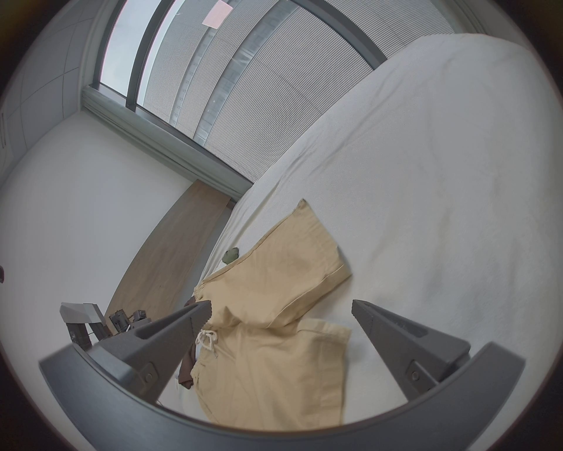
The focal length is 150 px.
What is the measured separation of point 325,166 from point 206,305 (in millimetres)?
376

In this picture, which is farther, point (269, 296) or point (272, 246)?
point (272, 246)

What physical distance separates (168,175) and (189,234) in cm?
68.6

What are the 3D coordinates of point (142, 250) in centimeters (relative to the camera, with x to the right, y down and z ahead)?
(-95.2, 16.5, 81.6)

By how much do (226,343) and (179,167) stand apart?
150.3cm

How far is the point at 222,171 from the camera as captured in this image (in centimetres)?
125.4

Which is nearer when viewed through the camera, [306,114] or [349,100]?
[349,100]

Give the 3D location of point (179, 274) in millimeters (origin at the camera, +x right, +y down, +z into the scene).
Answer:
(-696, 332, 904)

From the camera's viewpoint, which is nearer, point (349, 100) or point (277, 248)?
point (277, 248)

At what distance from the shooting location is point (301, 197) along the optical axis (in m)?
0.376

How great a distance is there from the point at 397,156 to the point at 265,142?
3.745 ft

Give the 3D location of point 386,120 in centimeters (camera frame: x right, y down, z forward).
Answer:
(22.4, -22.6, 24.3)

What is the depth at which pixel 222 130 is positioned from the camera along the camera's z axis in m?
1.091

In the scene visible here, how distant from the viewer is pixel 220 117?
1008 millimetres

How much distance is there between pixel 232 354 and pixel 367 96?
83.7 centimetres

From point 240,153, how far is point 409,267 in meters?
1.385

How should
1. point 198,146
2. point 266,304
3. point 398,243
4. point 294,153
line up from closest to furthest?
point 398,243 < point 266,304 < point 294,153 < point 198,146

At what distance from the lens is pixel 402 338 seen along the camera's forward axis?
4.1 cm

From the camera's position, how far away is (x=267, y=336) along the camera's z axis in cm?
19.6

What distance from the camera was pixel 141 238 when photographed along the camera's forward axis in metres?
0.875

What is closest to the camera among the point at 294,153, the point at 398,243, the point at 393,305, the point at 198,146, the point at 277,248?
the point at 393,305

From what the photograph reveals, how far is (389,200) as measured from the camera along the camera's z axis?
0.166m

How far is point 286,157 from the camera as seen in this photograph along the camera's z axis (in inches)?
33.70
